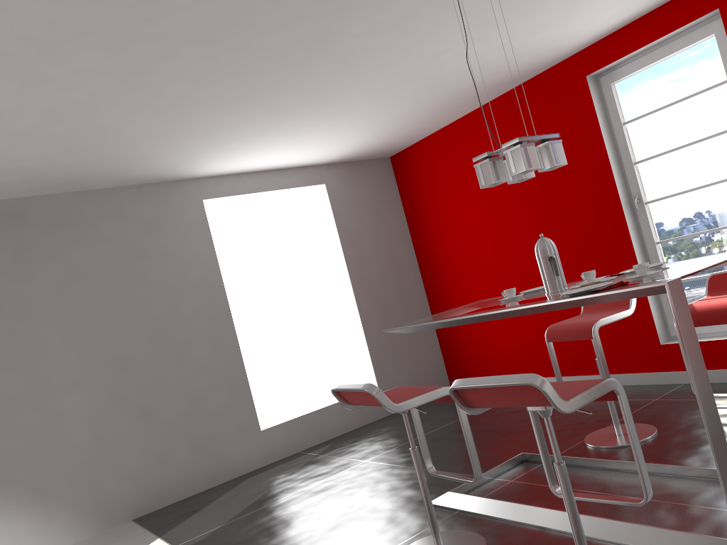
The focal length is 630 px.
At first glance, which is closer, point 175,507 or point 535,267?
point 175,507

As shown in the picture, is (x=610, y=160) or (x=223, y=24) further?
(x=610, y=160)

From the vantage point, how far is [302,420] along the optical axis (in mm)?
5747

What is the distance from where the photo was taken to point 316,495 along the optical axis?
13.8 feet

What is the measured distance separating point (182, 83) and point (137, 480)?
3.11m

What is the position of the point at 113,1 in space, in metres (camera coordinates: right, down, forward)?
(-1.00, -1.08, 2.51)

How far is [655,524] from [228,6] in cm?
286

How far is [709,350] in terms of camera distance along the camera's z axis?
442cm

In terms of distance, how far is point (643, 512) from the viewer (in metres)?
2.73

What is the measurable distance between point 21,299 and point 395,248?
11.6 feet

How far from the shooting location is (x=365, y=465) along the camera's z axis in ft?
15.2

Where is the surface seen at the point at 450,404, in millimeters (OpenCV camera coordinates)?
(834, 1263, 6036)

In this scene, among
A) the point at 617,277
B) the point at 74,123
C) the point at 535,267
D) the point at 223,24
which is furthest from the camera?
the point at 535,267

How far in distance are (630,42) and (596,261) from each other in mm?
1638

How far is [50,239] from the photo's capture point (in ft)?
15.9

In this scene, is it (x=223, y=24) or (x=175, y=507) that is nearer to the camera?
(x=223, y=24)

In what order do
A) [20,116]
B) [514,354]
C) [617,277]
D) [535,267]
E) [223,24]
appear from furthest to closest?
1. [514,354]
2. [535,267]
3. [20,116]
4. [223,24]
5. [617,277]

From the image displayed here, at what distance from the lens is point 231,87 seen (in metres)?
3.71

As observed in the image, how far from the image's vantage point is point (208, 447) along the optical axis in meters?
5.24

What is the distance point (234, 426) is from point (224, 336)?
30.3 inches

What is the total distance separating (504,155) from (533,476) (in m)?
1.78

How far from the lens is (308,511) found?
12.9 ft

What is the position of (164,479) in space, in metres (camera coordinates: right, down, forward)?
(-1.58, 1.64, 5.00)
